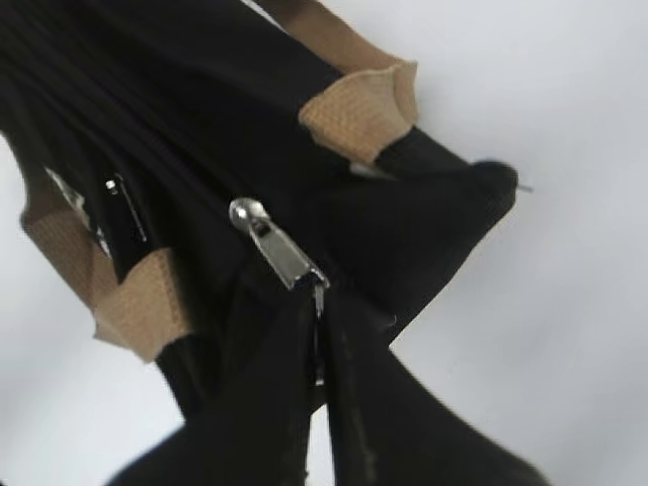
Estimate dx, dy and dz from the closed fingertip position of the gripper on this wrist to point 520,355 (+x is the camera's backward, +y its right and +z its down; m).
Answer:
(-0.159, 0.110, 0.048)

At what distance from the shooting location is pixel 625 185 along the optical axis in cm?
28.1

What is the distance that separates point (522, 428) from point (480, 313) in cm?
6.6

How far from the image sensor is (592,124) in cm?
28.8

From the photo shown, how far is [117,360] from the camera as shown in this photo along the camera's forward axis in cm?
32.4

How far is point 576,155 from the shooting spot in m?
0.287

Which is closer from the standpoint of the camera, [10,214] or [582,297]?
[582,297]

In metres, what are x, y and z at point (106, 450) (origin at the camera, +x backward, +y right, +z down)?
(-0.319, -0.140, 0.144)

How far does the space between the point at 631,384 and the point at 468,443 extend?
259 millimetres

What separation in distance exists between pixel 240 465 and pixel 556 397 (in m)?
0.265

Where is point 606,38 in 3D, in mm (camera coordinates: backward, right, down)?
(-292, 163, -108)

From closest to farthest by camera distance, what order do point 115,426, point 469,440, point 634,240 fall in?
point 469,440 → point 634,240 → point 115,426

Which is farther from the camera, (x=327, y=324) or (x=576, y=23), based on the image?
(x=576, y=23)

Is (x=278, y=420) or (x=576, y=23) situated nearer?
(x=278, y=420)

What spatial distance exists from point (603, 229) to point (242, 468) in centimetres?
27.9

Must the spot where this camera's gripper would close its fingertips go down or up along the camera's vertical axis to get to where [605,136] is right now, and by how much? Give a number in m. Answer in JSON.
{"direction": "up", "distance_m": 0.076}

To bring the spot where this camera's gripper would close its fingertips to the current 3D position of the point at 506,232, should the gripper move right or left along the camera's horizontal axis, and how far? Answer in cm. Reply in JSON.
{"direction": "right", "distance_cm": 10.6}

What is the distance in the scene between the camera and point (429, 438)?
6.4 cm

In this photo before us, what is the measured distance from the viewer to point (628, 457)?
0.871 ft

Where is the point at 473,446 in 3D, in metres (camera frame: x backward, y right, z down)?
(-0.062, 0.018, 0.028)

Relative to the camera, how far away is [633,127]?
0.284 metres

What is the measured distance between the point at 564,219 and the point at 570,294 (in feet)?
0.138

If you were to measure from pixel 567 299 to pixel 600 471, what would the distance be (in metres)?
0.092

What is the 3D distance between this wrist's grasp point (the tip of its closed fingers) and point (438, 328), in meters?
0.185

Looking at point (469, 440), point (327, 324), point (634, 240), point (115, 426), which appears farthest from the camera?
point (115, 426)

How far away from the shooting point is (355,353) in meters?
0.088

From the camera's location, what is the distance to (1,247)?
34.8 centimetres
